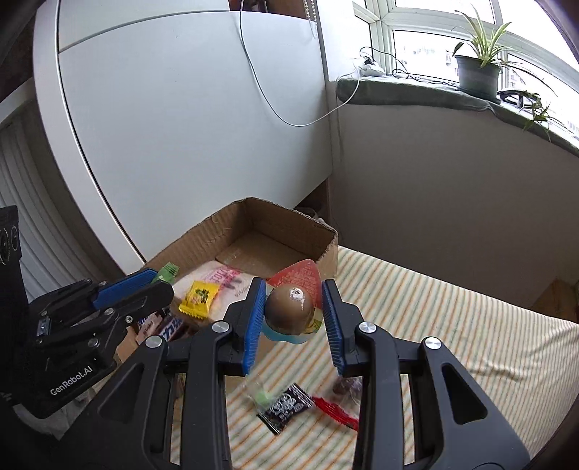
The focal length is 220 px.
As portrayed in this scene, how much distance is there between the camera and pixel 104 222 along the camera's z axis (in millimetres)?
232

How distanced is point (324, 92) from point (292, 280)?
0.626m

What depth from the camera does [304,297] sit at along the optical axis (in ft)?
0.365

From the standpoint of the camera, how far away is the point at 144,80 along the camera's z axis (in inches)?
8.33

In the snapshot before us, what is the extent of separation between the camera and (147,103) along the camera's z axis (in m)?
0.234

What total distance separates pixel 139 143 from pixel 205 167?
13.1cm

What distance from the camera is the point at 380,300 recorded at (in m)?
0.227

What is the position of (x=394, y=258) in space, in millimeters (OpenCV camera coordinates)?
(390, 113, 767)

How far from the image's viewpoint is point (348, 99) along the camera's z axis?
53.4cm

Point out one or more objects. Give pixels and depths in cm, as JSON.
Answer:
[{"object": "open cardboard box", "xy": [253, 231], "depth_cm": 34.5}, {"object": "red wrapper", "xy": [334, 410], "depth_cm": 14.0}, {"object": "black sachet", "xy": [286, 408], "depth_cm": 14.8}, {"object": "blurred green candy", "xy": [262, 398], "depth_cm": 16.2}, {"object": "striped yellow-green sheet", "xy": [452, 325], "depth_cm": 17.9}]

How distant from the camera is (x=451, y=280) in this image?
2.076 ft

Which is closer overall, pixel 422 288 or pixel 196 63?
pixel 422 288

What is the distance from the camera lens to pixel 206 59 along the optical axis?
0.899 feet

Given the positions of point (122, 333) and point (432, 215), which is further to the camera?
point (432, 215)

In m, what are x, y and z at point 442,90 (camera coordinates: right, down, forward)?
(0.370, -0.336, 0.370)

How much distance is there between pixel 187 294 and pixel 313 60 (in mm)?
616

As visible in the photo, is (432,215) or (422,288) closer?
(422,288)

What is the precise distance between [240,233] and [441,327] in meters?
0.301
